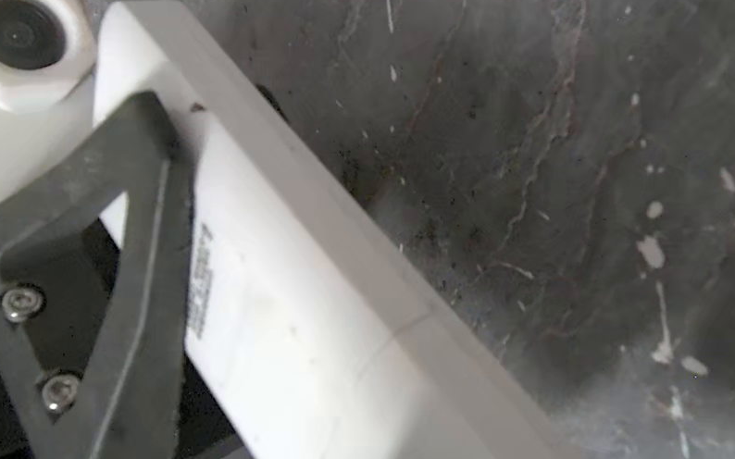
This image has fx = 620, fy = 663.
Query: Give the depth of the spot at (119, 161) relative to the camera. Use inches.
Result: About 5in.
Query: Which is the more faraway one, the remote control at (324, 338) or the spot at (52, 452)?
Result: The spot at (52, 452).
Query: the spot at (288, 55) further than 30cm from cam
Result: No.
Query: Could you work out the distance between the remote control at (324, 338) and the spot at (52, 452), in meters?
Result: About 0.08m.
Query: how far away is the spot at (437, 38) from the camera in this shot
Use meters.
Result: About 0.14m.
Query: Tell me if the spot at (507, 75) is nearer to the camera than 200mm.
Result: Yes.
